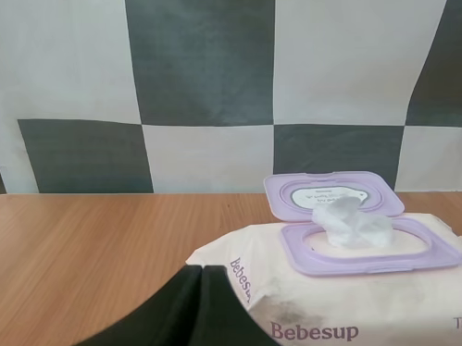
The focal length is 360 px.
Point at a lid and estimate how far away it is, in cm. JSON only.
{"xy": [294, 194], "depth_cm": 29.4}
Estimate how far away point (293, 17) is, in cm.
36.1
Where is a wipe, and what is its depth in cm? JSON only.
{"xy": [350, 228], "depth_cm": 24.3}
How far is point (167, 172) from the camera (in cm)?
45.4
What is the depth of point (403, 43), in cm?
36.6
